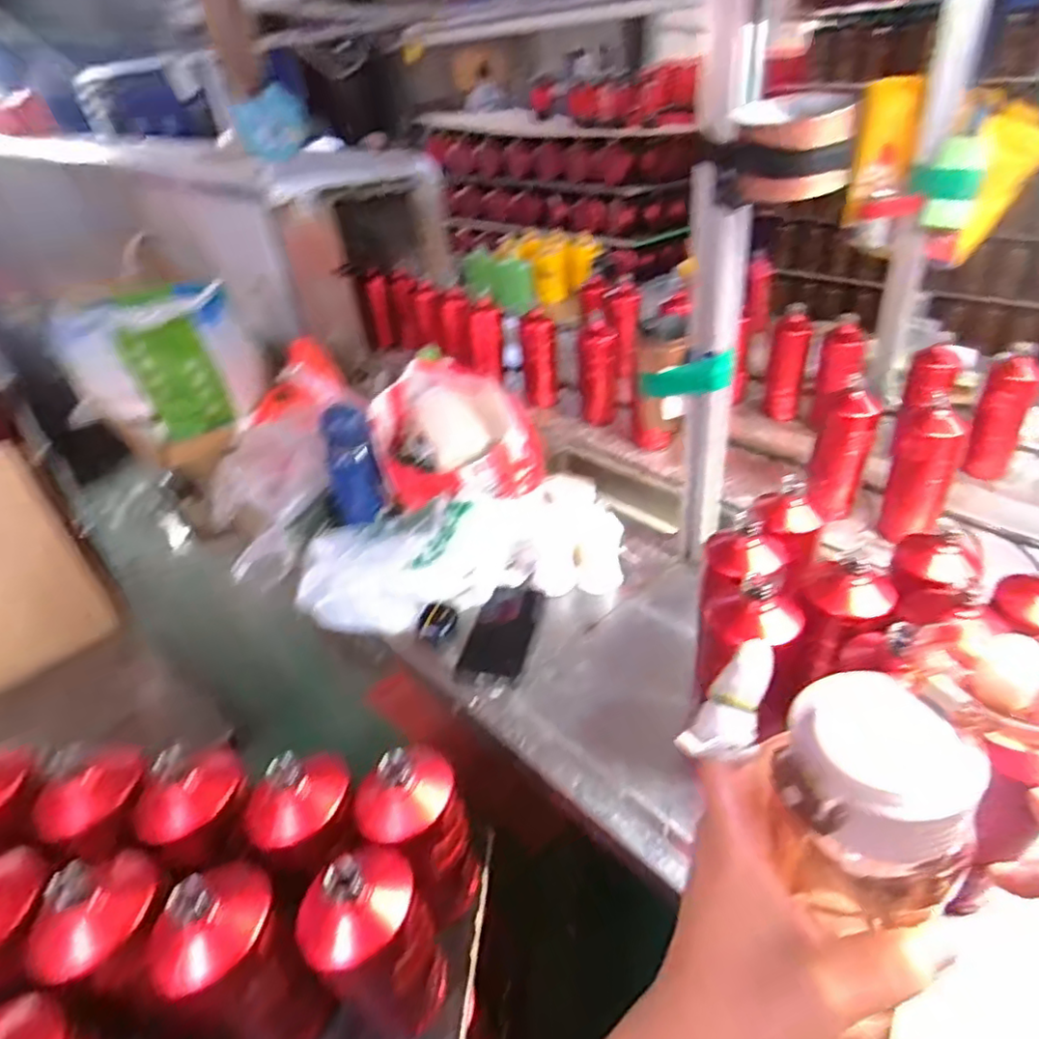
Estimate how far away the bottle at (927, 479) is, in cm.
82.8
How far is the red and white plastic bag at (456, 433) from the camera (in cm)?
93.4
